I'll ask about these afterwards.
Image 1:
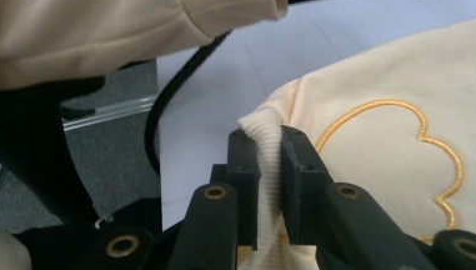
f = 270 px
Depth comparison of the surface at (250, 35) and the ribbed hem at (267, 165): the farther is the surface at (250, 35).
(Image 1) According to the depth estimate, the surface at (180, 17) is 0.18 m from the camera.
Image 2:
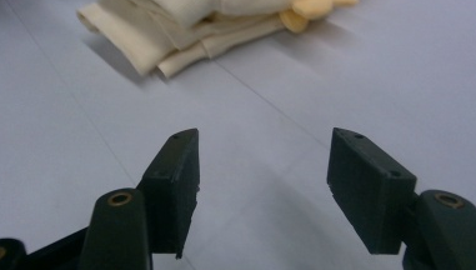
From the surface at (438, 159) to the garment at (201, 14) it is 0.16 m.
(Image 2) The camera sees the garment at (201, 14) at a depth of 0.17 m.
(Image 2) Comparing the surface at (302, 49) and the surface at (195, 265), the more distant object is the surface at (302, 49).
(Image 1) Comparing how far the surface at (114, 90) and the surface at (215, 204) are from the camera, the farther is the surface at (114, 90).
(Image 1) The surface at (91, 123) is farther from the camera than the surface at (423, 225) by 1.00 m.
